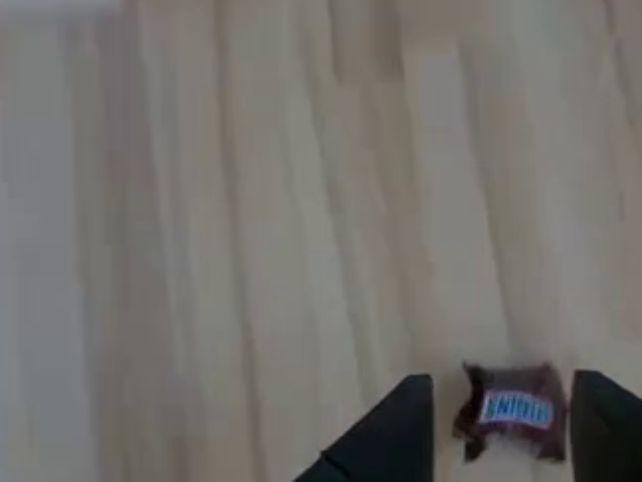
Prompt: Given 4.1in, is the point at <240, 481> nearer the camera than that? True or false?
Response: False.

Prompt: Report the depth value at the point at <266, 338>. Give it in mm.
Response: Around 224mm.

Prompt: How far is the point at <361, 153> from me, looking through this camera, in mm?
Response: Around 239mm.

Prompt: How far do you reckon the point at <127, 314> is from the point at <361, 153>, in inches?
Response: Around 3.8in.

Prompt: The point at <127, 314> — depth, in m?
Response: Around 0.224m.

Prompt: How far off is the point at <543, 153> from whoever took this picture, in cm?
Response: Around 24.3cm.

